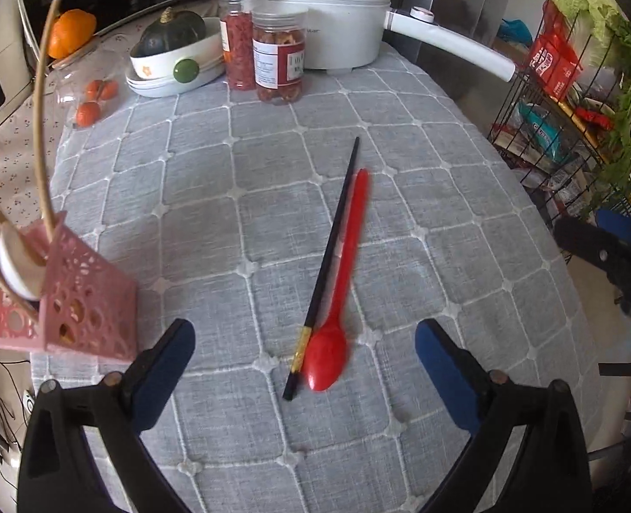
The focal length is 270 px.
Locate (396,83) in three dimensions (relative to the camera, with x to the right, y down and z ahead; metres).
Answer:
(0.120, -0.245, 0.309)

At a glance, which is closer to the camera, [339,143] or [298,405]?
[298,405]

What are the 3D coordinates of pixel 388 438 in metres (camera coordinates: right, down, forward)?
(0.050, 0.122, 0.142)

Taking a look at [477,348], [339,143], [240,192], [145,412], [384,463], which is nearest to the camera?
[145,412]

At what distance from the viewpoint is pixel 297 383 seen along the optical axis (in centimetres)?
15.7

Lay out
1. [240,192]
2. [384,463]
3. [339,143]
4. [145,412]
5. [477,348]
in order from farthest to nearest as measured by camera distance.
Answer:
[339,143], [240,192], [477,348], [384,463], [145,412]

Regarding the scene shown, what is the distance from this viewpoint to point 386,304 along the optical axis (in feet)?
0.604

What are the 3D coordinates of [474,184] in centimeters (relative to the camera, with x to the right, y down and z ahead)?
(17.2, -7.6, 24.1)

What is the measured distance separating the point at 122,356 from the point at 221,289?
0.089 metres

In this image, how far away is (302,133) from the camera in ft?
0.818

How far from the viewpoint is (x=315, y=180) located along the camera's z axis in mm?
225

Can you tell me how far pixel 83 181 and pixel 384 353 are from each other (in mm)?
348

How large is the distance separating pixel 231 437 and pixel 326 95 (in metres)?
0.351

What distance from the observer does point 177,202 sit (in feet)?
0.674

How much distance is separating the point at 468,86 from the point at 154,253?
1251 mm

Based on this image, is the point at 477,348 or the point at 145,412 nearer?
the point at 145,412

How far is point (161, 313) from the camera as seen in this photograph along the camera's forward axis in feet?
0.551

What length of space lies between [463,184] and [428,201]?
0.057 m

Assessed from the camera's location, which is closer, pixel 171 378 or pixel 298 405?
pixel 171 378

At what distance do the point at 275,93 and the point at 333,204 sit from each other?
156 millimetres

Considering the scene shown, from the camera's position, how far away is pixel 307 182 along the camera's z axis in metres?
0.223

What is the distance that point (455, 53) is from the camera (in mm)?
251

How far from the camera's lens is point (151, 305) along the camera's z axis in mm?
169
